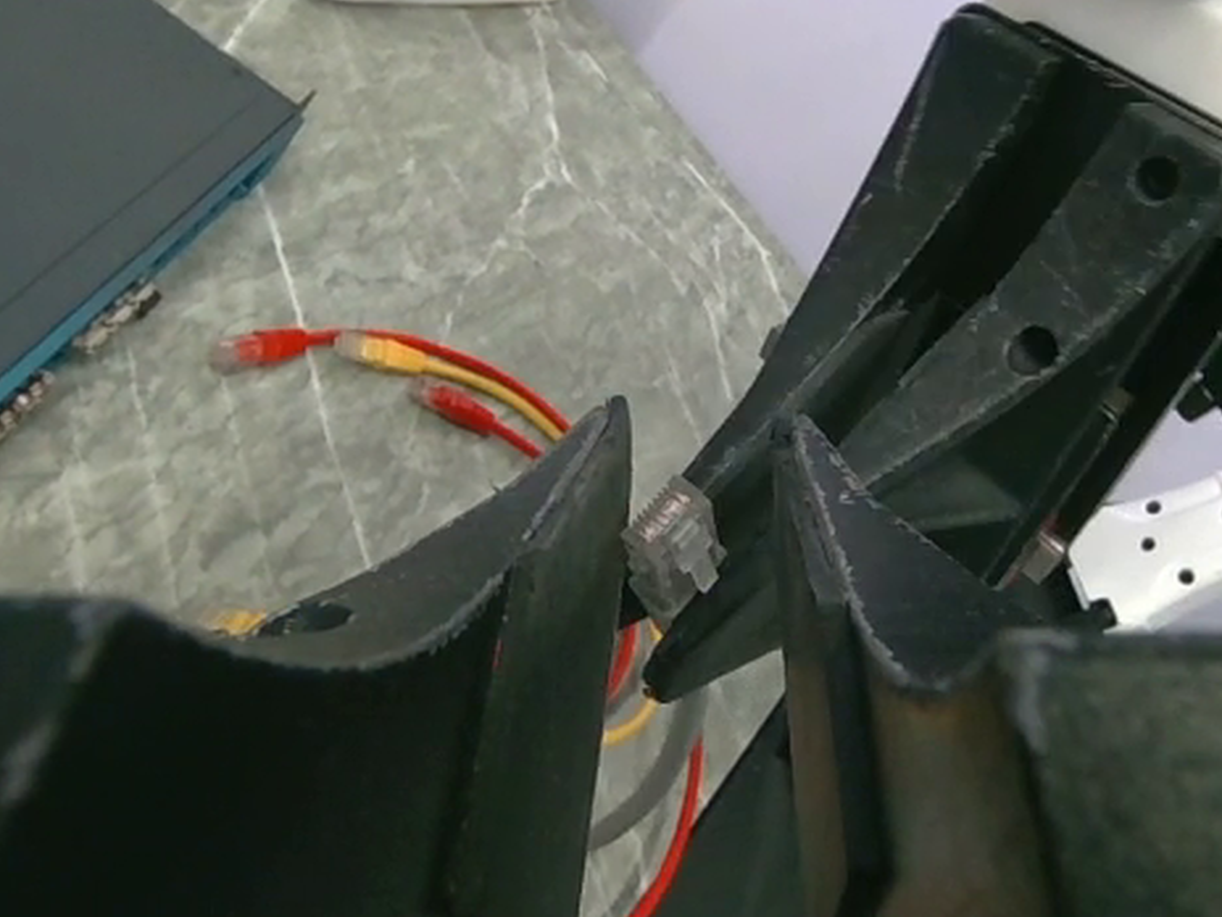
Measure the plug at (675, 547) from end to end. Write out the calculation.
True span: about 1.5 cm
Endpoints: (633, 586), (712, 515)
Span in the image = sqrt((712 - 633)^2 + (586 - 515)^2) = 106 px
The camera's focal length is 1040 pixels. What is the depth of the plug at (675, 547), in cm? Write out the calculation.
Depth = focal length * true span / span in the image = 1040 * 1.5 / 106 = 14.7 cm
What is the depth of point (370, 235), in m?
0.53
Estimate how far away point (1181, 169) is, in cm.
15.9
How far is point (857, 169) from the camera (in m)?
0.82
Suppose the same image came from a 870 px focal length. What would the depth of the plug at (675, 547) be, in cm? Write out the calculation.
Depth = focal length * true span / span in the image = 870 * 1.5 / 106 = 12.3 cm
